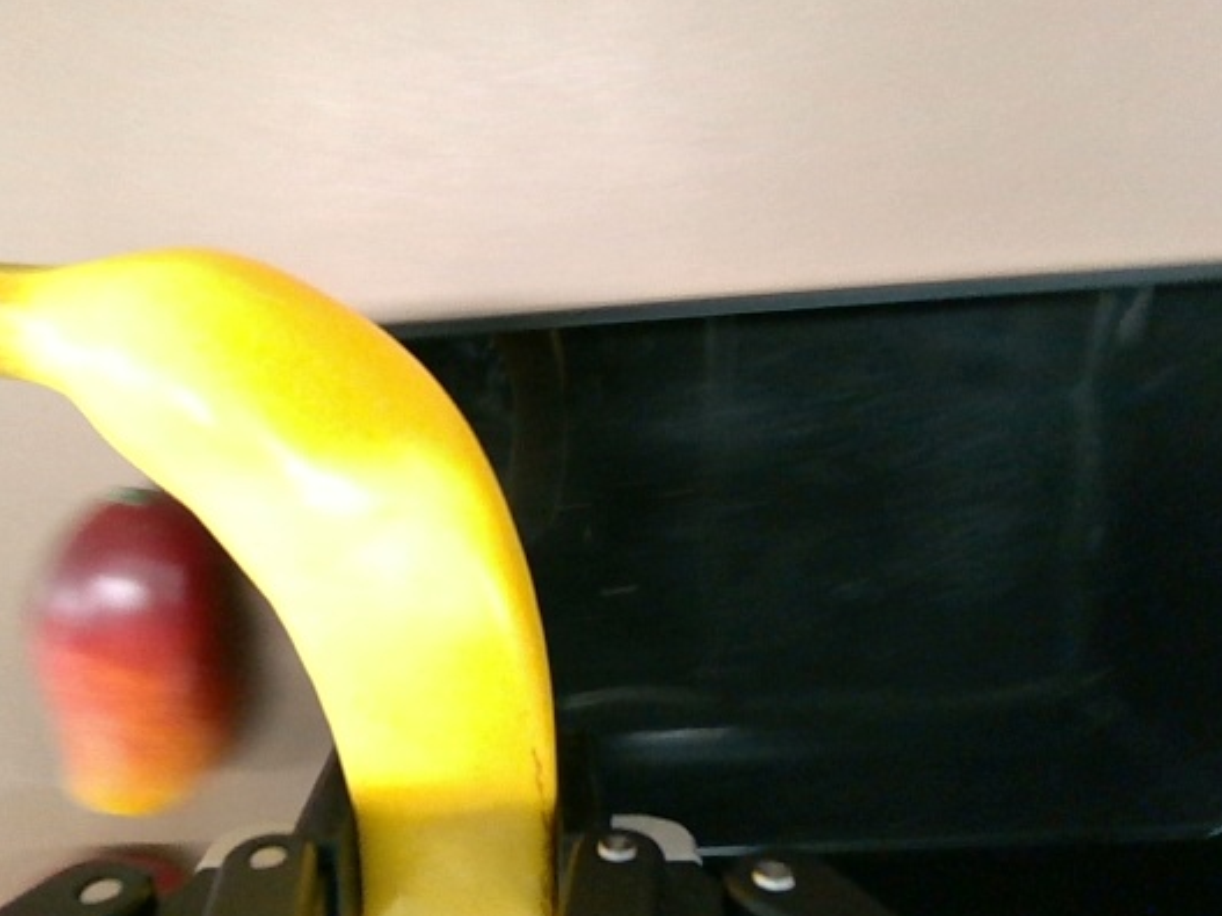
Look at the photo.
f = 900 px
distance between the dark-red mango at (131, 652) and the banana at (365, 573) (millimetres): 210
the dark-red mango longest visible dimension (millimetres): 104
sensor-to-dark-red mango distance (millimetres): 284
